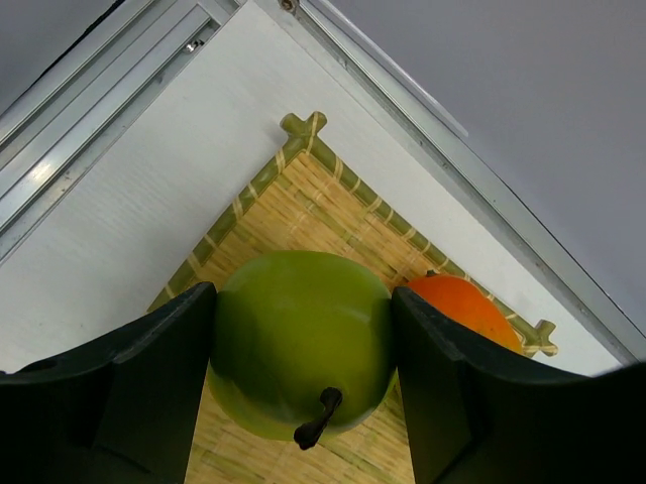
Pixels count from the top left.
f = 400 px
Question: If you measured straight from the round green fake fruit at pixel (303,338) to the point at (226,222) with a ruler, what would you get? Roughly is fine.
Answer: It's about 10cm.

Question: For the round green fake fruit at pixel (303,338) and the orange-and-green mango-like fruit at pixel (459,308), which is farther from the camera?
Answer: The farther one is the orange-and-green mango-like fruit.

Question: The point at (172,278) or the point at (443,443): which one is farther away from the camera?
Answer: The point at (172,278), by depth.

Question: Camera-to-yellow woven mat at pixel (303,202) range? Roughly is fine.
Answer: It's 21cm away.

